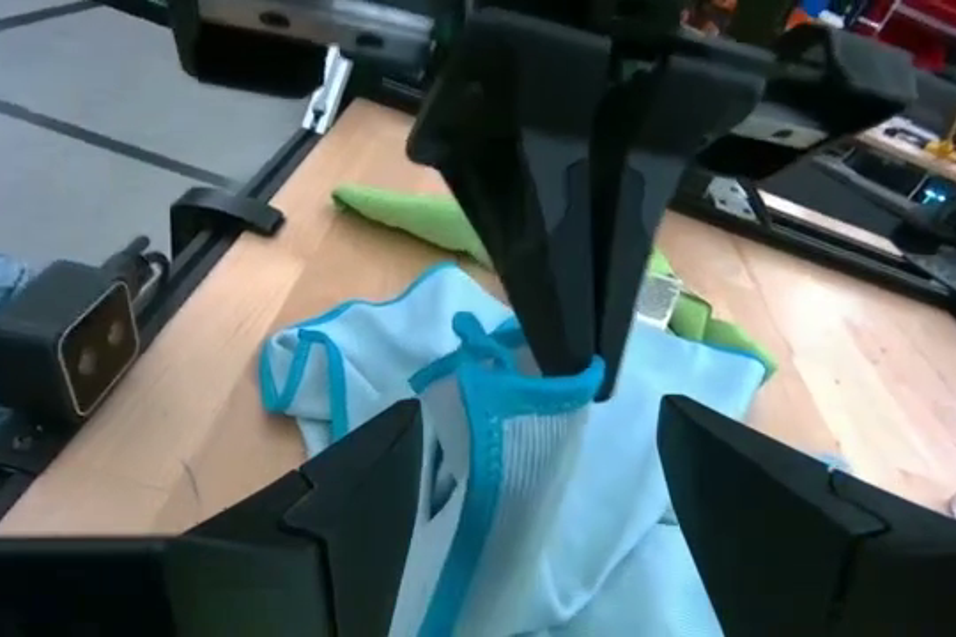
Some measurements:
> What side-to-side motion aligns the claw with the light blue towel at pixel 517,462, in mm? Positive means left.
4
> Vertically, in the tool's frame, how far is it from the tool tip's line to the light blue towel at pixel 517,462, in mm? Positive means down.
8
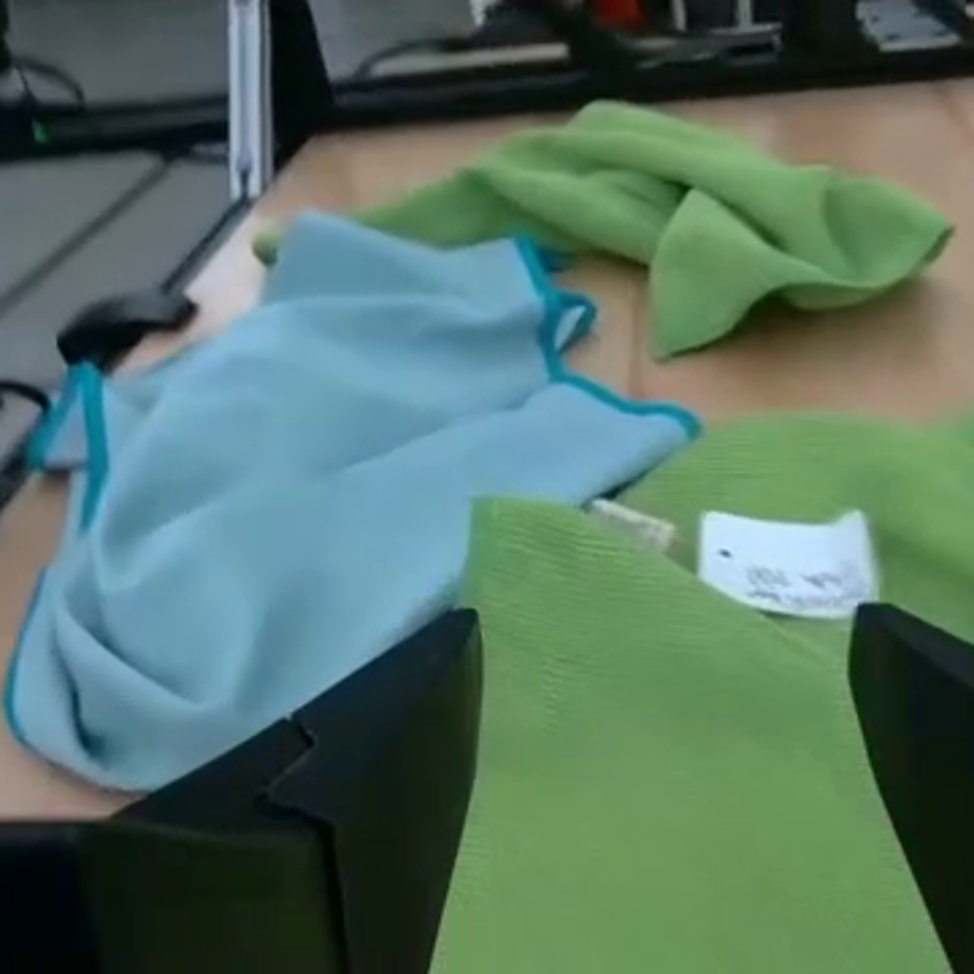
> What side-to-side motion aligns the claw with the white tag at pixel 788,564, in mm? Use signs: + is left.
-47
